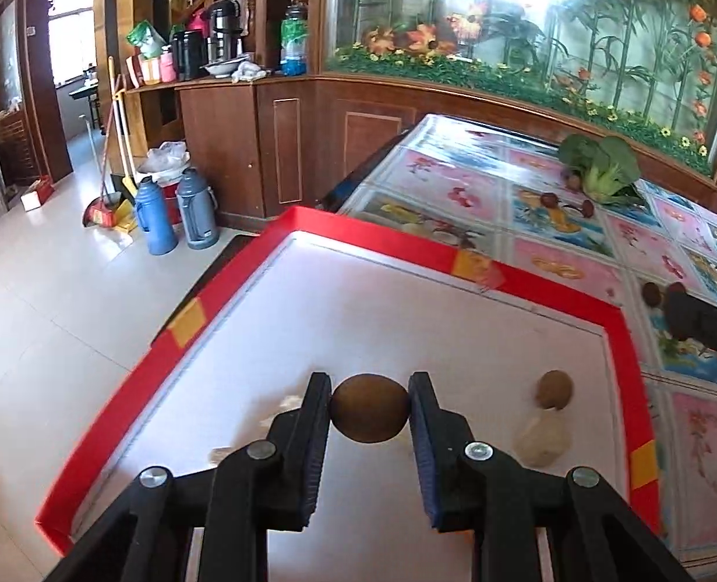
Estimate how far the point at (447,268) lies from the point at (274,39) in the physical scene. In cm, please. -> about 143.5 cm
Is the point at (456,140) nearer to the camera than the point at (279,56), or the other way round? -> the point at (456,140)
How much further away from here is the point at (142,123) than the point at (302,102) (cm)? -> about 20.1 cm
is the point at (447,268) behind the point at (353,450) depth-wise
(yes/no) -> yes
